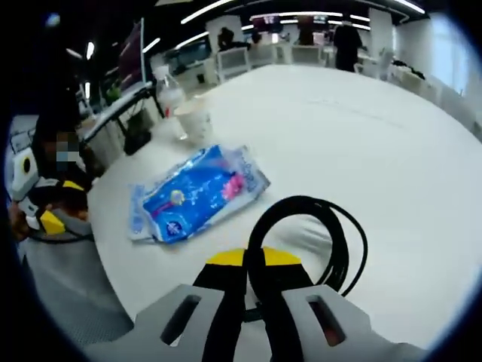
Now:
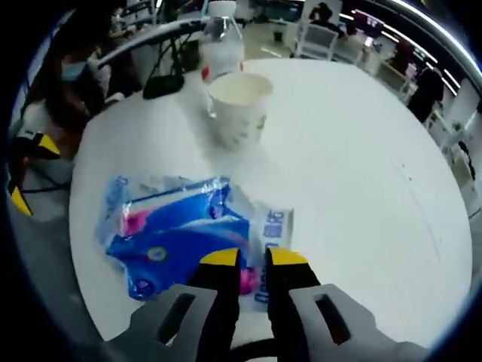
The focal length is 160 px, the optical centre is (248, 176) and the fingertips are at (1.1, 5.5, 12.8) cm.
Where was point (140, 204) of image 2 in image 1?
[157, 189]
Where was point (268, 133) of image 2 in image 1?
[218, 128]
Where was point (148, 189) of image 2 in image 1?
[158, 182]
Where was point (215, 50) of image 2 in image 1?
[168, 96]
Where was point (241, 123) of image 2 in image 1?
[199, 122]
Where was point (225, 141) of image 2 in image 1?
[195, 142]
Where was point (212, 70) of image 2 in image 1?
[170, 107]
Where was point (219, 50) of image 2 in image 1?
[170, 94]
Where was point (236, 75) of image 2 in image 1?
[184, 104]
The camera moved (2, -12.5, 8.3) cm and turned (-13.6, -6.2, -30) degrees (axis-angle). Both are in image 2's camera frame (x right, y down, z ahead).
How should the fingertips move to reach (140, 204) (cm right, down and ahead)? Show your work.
Same point in image 1: (157, 189)
Lens distortion: too large to triangulate
Estimated depth ~ 13.7 cm
Right of the camera ~ -11.2 cm
Down from the camera ~ 2.9 cm
From the fingertips = (right, down, depth) - fingertips = (-11.2, 2.9, 13.7) - (1.1, 5.5, 12.8) = (-12.3, -2.6, 0.9) cm
Would closing now pinch that exact spot? no
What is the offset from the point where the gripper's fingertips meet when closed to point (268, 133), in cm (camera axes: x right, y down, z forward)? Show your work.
Same point in image 1: (218, 128)
Lens distortion: small
Corrected for the turn = (218, 128) rotated by (13.6, 6.2, 30) degrees = (274, 79)
Parallax in y = 79 - 133 = -54 px
Pixels from centre = 79 - 176 = -97 px
Depth = (focal length * move down - pixels from centre * move ahead) / parallax = (160 * (-12.5) - (-97) * 8.3) / (-54) = (-2000 - (-805.1)) / (-54) = -1194.9 / (-54) = 22.1 cm
Right of the camera ~ 2.9 cm
Down from the camera ~ -6.2 cm
From the fingertips = (right, down, depth) - fingertips = (2.9, -6.2, 22.1) - (1.1, 5.5, 12.8) = (1.8, -11.7, 9.3) cm
Would closing now pinch that exact spot? no
